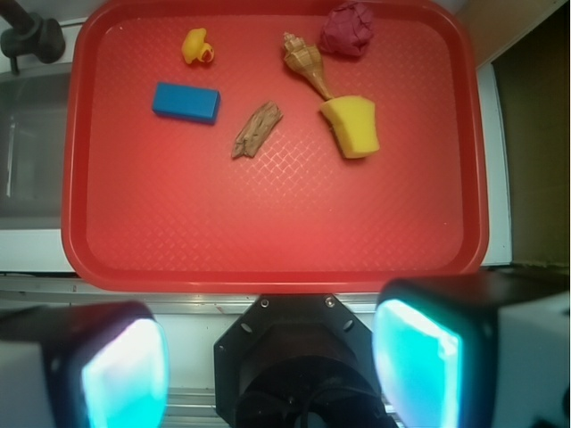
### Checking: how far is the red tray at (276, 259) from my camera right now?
That's 28.0 centimetres.

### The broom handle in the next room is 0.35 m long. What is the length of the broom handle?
0.35 m

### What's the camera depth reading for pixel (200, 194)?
About 28.2 centimetres.

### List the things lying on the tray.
Rubber duck, blue block, wood piece, shell, crumpled pink item, yellow sponge.

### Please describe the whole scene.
A red tray with a textured surface holds a handful of small objects, mostly gathered toward its far side. Part of a sink and a dark faucet show on the left, and a brown surface is on the right. Dark gripper parts with two glowing bluish fingertips fill the near edge of the view.

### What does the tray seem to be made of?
The tray seems to be made of plastic.

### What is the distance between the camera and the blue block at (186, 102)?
Depth: 27.6 centimetres.

